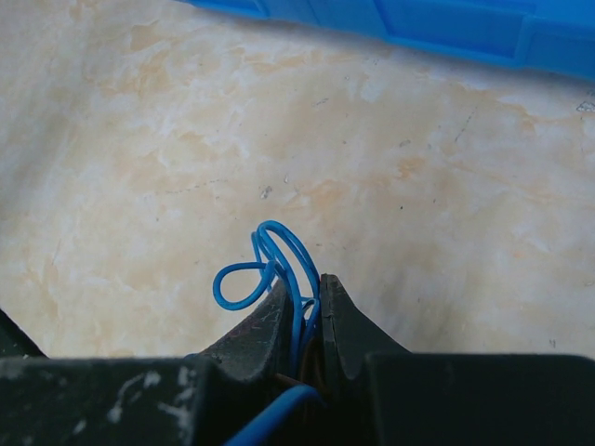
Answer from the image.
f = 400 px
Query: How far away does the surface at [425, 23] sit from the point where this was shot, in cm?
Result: About 18.6 cm.
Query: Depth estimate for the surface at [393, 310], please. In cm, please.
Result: Depth: 19.2 cm.
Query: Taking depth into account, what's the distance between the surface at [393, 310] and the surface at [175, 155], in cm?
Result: Best guess: 18.5 cm.
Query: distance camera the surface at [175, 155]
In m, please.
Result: About 0.286 m.
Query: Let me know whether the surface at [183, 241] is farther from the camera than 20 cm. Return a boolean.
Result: true
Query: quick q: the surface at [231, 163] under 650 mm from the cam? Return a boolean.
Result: true
